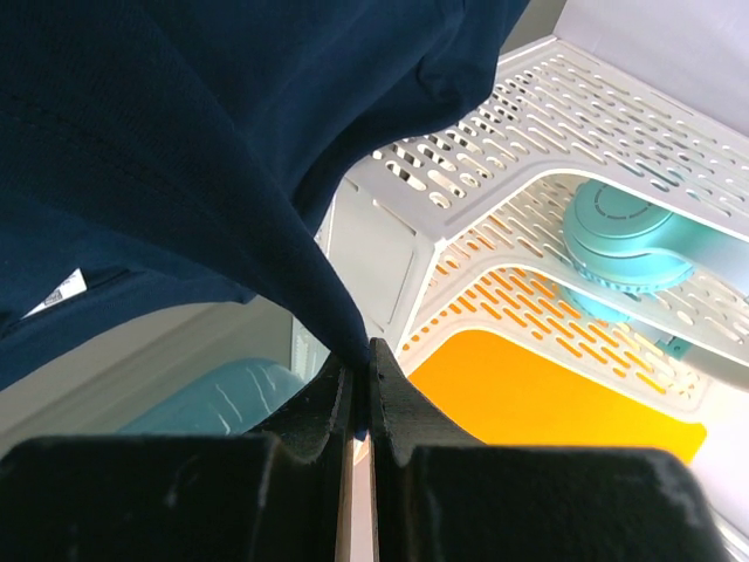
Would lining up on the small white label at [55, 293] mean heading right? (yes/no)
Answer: No.
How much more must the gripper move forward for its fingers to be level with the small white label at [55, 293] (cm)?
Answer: 2.7 cm.
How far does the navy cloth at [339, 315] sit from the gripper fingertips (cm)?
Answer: 2.2 cm.
